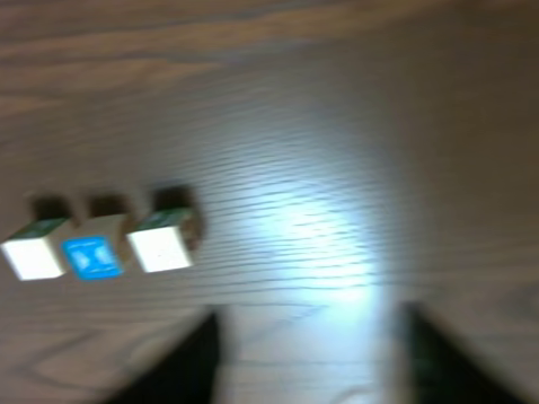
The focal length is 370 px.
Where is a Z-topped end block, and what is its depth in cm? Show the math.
Position in the image: (32, 247)
Edge pixels: (35, 221), (40, 278)
Size in the image = sqrt((40 - 35)^2 + (278 - 221)^2) = 57 px
True size ≈ 4.0 cm
Depth = focal length * true size / size in the image = 370 * 4.0 / 57 = 26.0 cm
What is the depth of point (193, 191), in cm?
24.3
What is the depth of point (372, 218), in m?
0.242
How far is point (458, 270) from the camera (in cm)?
25.4
